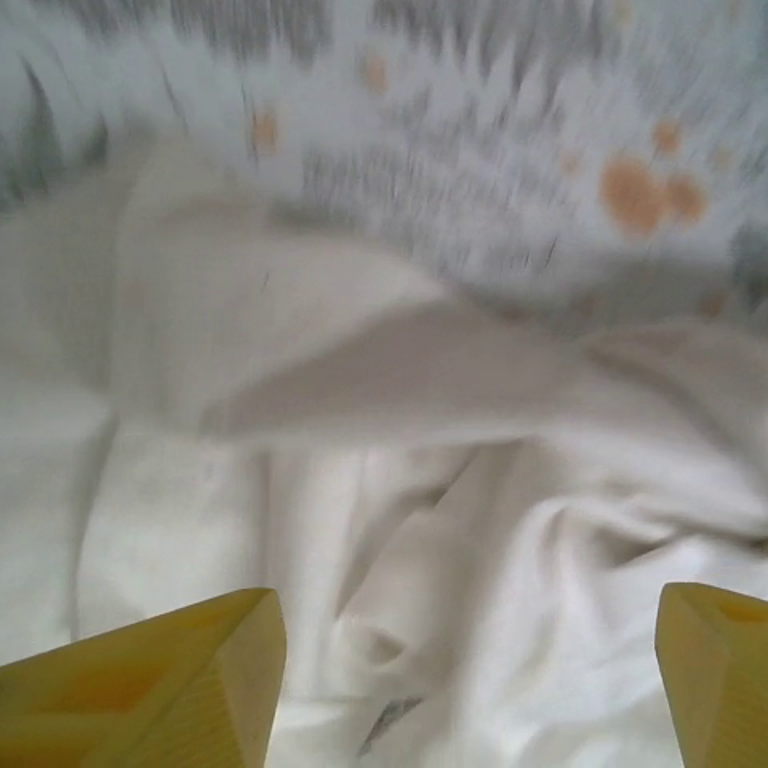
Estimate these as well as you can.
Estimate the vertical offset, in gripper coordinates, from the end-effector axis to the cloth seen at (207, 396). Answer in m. 0.030 m down.
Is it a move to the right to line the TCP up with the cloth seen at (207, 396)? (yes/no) No.
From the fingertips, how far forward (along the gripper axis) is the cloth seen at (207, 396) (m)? Roughly 0.131 m.
